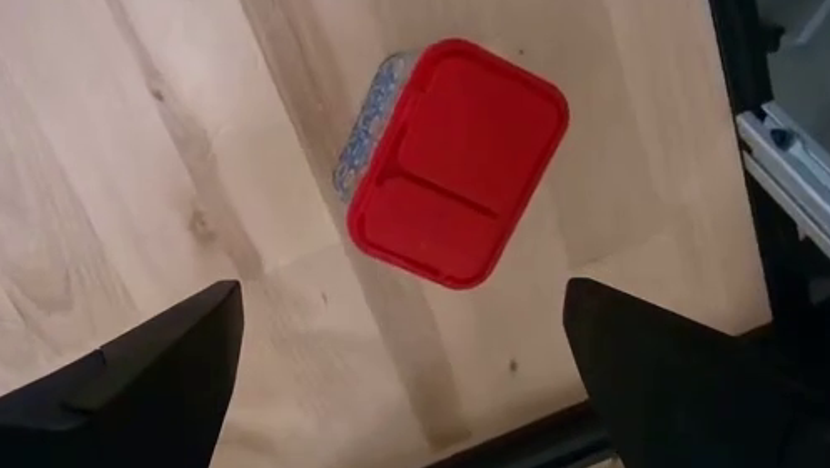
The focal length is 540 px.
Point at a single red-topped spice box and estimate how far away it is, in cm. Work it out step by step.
Pixel: (458, 161)
Opposite edges: (390, 263), (494, 55)
Span in pixels = sqrt((494 - 390)**2 + (263 - 55)**2) = 233 px
Physical span ~ 6.4 cm
Depth = focal length * physical span / span in pixels = 540 * 6.4 / 233 = 14.8 cm
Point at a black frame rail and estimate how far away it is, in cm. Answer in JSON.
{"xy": [735, 2], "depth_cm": 22.8}
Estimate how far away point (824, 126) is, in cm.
24.6
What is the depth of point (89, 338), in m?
0.234
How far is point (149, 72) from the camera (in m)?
0.211
